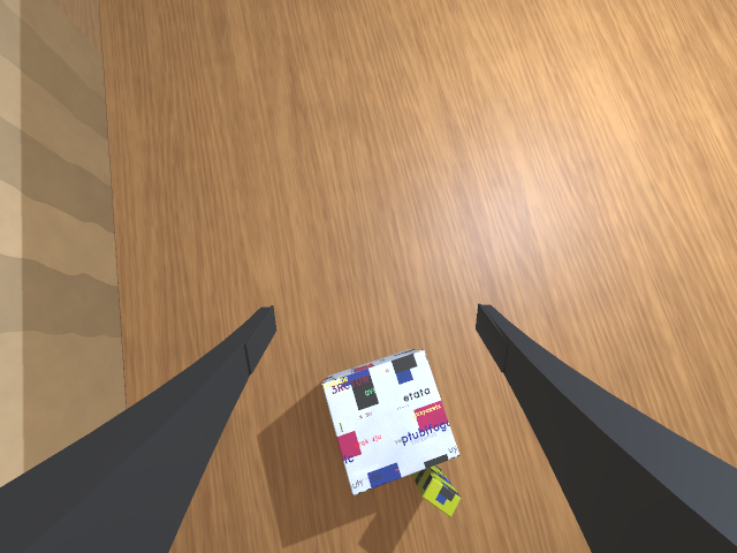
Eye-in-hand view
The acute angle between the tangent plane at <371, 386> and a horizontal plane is 0°.
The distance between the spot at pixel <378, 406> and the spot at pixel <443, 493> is 8.3 cm.
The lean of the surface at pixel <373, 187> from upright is 90°.
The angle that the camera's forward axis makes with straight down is 12°.
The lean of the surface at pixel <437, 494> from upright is 90°.
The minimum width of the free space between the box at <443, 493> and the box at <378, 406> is 1.0 cm.
